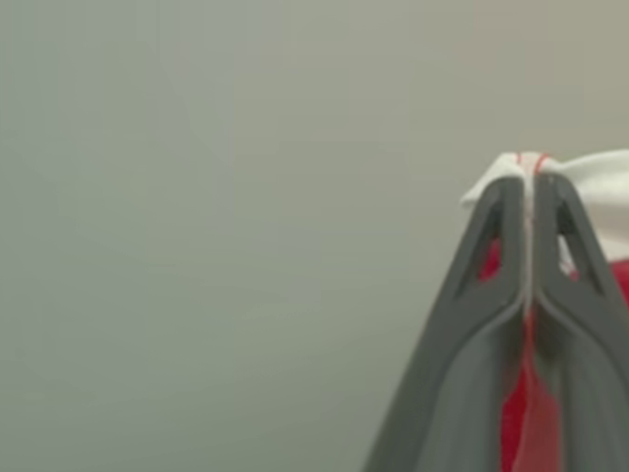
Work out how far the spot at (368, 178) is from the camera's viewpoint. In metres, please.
0.433

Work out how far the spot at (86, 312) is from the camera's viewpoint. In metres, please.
0.469

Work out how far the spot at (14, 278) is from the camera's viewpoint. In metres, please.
0.454

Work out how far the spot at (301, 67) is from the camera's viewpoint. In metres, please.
0.396

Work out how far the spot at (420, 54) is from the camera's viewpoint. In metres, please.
0.393

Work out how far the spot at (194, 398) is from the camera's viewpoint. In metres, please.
0.508

